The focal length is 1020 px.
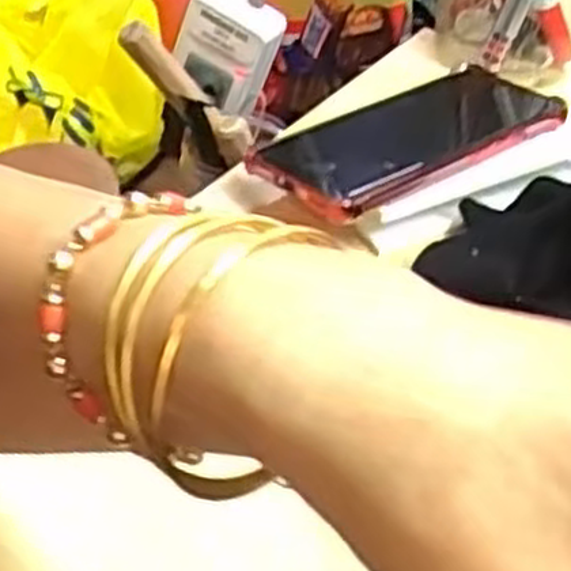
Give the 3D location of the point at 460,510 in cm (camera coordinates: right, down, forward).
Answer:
(2.7, 3.5, 16.1)

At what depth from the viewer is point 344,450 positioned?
6.89 inches

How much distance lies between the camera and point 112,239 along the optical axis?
9.15 inches

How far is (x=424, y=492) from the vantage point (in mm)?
164

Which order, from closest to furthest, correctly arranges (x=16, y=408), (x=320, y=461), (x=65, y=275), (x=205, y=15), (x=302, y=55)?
(x=320, y=461), (x=65, y=275), (x=16, y=408), (x=205, y=15), (x=302, y=55)

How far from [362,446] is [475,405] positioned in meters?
0.020

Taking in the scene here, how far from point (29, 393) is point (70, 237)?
5.2 cm

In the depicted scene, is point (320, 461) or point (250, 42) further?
point (250, 42)

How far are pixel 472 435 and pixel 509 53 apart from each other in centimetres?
48.0

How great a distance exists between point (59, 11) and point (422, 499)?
58.2cm

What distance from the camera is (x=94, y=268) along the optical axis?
9.10 inches

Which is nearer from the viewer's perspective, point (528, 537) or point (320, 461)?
point (528, 537)

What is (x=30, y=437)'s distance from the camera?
0.297 metres

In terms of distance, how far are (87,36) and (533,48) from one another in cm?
28.3

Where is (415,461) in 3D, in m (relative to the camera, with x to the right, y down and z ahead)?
(0.021, 0.028, 0.166)

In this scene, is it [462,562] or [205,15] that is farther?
[205,15]

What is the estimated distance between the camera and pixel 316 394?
0.179 m

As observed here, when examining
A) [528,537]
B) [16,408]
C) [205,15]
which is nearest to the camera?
[528,537]

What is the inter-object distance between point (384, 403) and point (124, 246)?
84 mm

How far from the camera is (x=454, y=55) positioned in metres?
0.628

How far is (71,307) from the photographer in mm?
230

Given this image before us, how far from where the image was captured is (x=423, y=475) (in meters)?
0.165

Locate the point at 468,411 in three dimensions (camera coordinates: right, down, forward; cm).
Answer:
(3.0, 2.0, 16.7)
